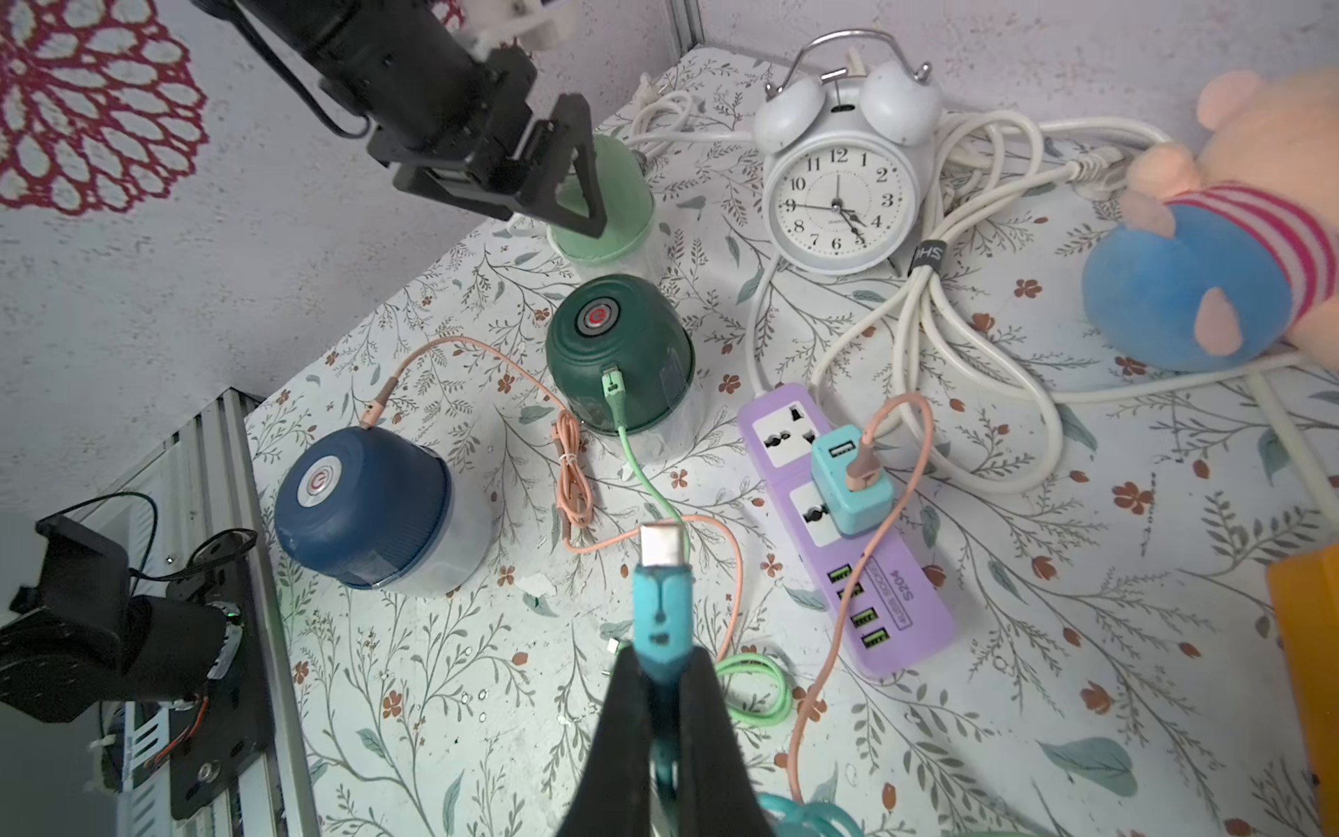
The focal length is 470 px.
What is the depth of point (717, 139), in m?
0.507
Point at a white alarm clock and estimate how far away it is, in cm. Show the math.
Pixel: (844, 129)
Edges: (754, 136), (933, 165)
Size in the image = sqrt((933 - 754)^2 + (165 - 136)^2) = 181 px
Physical size: about 11.6 cm
Distance from the camera = focal length * physical size / size in the image = 470 * 11.6 / 181 = 30.1 cm
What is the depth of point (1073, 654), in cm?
22.8
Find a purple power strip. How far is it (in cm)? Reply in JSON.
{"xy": [899, 629], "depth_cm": 22.8}
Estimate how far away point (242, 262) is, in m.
0.506
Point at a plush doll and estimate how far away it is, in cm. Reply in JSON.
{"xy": [1215, 274], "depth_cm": 22.2}
